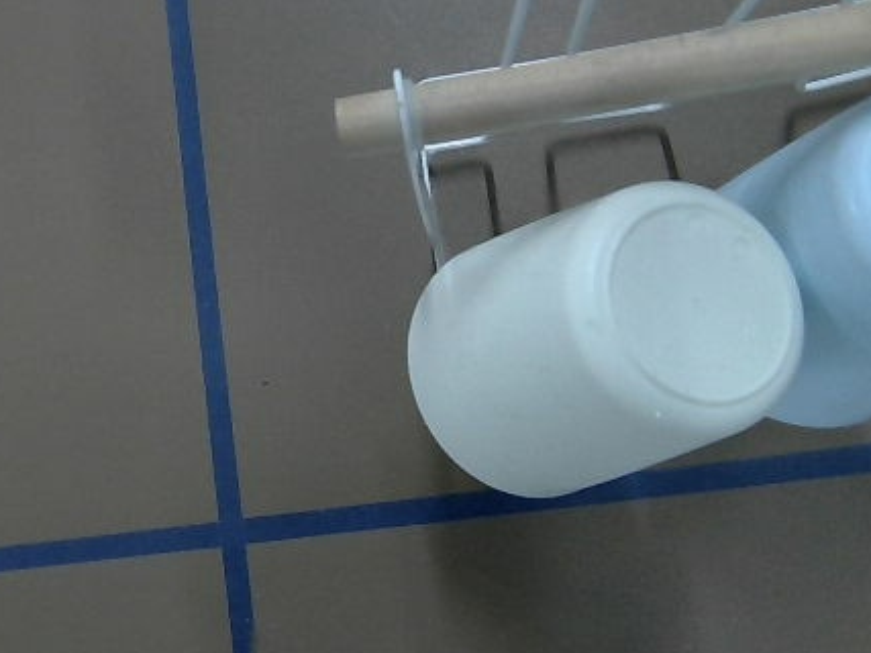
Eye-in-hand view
Which side of the frame should the arm head for if it wants to touch the white cup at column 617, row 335: right or left?
A) right B) left
A)
Seen from the camera, does reaching the wooden dowel from its right put the hand between the white cup and the wooden dowel?
A) yes B) no
B)
Turning the photo upside down by spinning it 180 degrees, on which side would the wooden dowel appear, right or left?
A) left B) right
A)
